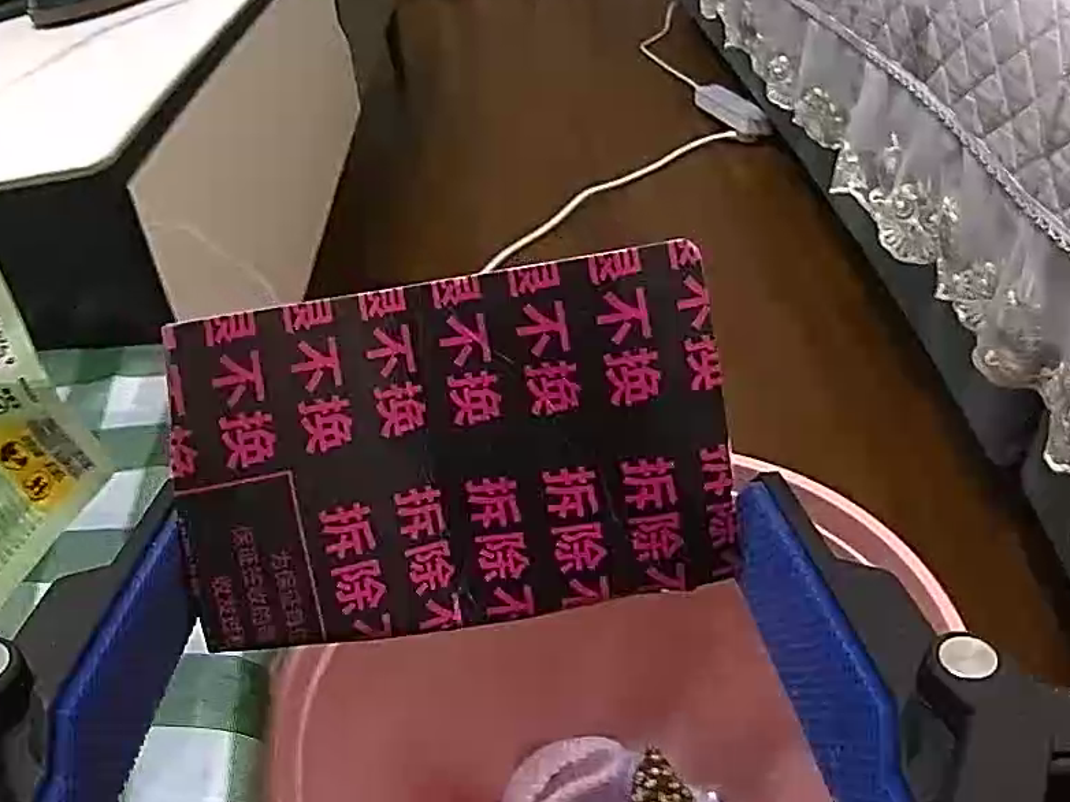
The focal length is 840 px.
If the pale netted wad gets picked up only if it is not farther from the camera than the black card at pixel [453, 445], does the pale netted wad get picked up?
no
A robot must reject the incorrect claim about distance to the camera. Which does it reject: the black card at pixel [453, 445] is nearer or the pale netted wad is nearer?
the pale netted wad is nearer
